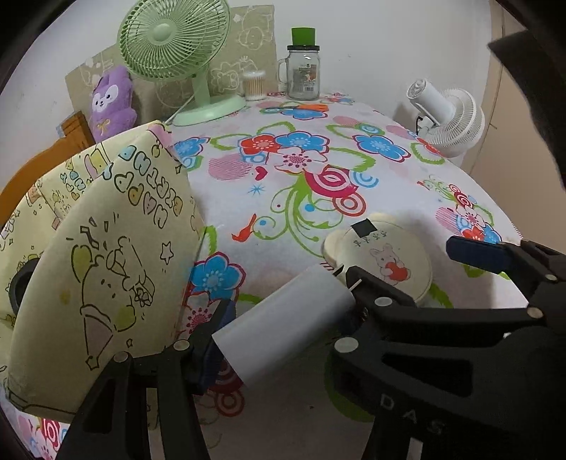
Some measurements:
pixel (442, 160) further than 10 cm from cam
Answer yes or no.
Answer: Yes.
At what distance from the camera does pixel (188, 144) appear? Tell me briefly.
Answer: It's about 28.7 cm away.
What is the depth value of pixel (290, 79)? Tell me briefly.
Answer: I'd say 37.7 cm.
which of pixel (449, 205) and pixel (163, 307) does the camera see from farther away
Tell me briefly.
Answer: Pixel (449, 205) is the more distant one.
Which is closer: pixel (203, 107), pixel (279, 350)? Tell me briefly.
Answer: Pixel (279, 350) sits closer.
Work out how far pixel (279, 350) is from pixel (188, 144). Tell me briefly.
Answer: Approximately 32.7 cm.
How far are pixel (449, 205) and pixel (203, 107) from each other? Tell me briefly.
Answer: Estimated: 46.7 cm.
